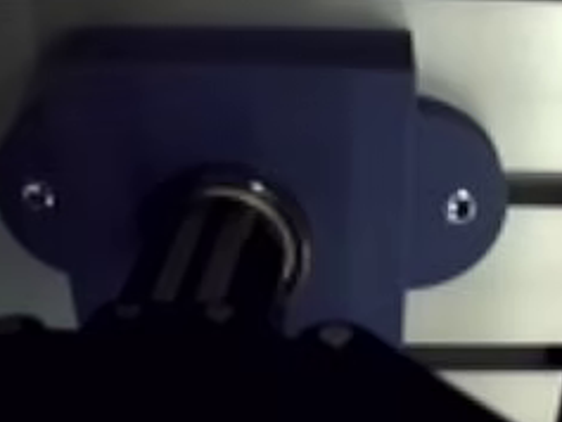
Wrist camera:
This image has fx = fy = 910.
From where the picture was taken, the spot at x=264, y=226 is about 17.6 cm away.
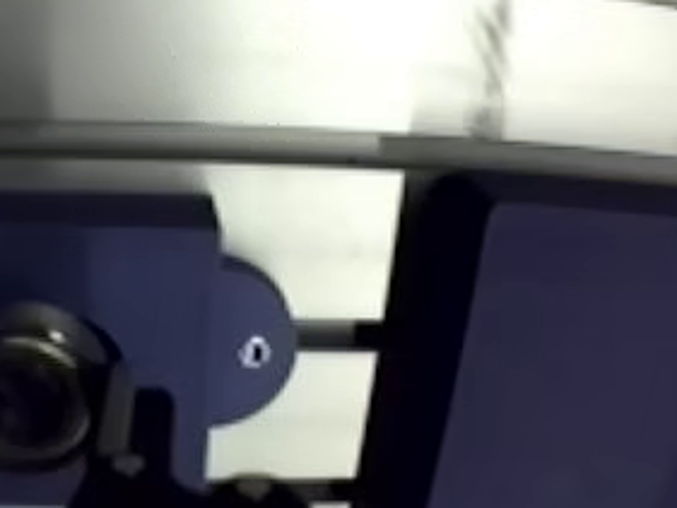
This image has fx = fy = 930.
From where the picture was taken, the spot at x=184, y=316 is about 20.4 cm away.
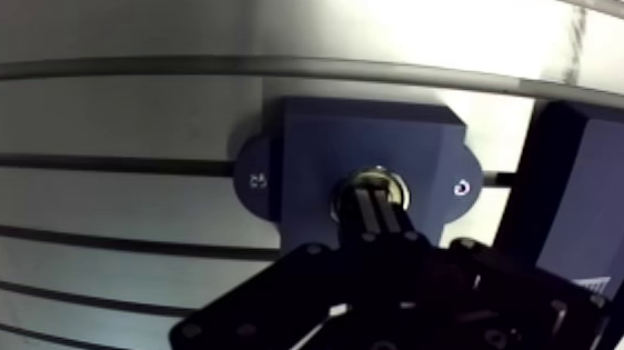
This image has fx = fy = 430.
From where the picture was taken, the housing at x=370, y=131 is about 16.6 cm away.
